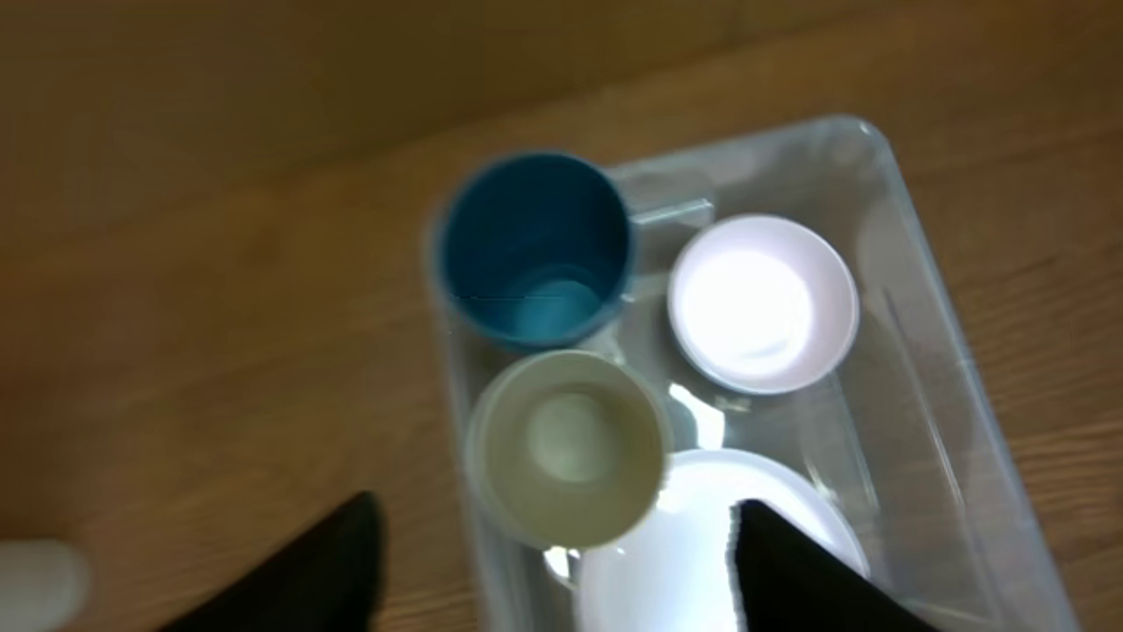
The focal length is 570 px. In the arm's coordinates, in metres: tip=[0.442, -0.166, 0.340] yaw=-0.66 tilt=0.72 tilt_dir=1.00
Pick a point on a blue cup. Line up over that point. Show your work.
Blue cup: at (536, 239)
Going straight down, the gripper lands at: (590, 490)
Error right in the image ≈ -0.034 m
Error up in the image ≈ 0.141 m
Image right, in the arm's axes = (cos(yaw), sin(yaw)) = (cos(-0.66), sin(-0.66)) = (0.790, -0.613)
Image up, in the arm's axes = (-sin(yaw), cos(yaw)) = (0.613, 0.790)
Move = error right * image right + error up * image up = -0.034 * (0.790, -0.613) + 0.141 * (0.613, 0.790) = (0.060, 0.132) m
Goal = tip + move = (0.442, -0.166) + (0.060, 0.132) = (0.502, -0.034) m
Length of the move = sqrt(0.060^2 + 0.132^2) = 0.145 m
Lined up already (within 0.02 m)? 0.145 >= 0.02, so no
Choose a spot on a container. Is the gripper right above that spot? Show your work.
Container: at (886, 432)
Going straight down, the gripper lands at: (590, 490)
Error right in the image ≈ 0.212 m
Error up in the image ≈ 0.038 m
Image right, in the arm's axes = (cos(yaw), sin(yaw)) = (cos(-0.66), sin(-0.66)) = (0.790, -0.613)
Image up, in the arm's axes = (-sin(yaw), cos(yaw)) = (0.613, 0.790)
Move = error right * image right + error up * image up = 0.212 * (0.790, -0.613) + 0.038 * (0.613, 0.790) = (0.191, -0.100) m
Goal = tip + move = (0.442, -0.166) + (0.191, -0.100) = (0.633, -0.266) m
Length of the move = sqrt(0.191^2 + (-0.100)^2) = 0.216 m
Lined up (within 0.02 m)? 0.216 >= 0.02, so no
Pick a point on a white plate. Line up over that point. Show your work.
White plate: at (653, 578)
Going straight down, the gripper lands at: (590, 490)
Error right in the image ≈ 0.039 m
Error up in the image ≈ -0.061 m
Image right, in the arm's axes = (cos(yaw), sin(yaw)) = (cos(-0.66), sin(-0.66)) = (0.790, -0.613)
Image up, in the arm's axes = (-sin(yaw), cos(yaw)) = (0.613, 0.790)
Move = error right * image right + error up * image up = 0.039 * (0.790, -0.613) + (-0.061) * (0.613, 0.790) = (-0.007, -0.072) m
Goal = tip + move = (0.442, -0.166) + (-0.007, -0.072) = (0.435, -0.238) m
Length of the move = sqrt((-0.007)^2 + (-0.072)^2) = 0.072 m
Lined up already (within 0.02 m)? 0.072 >= 0.02, so no
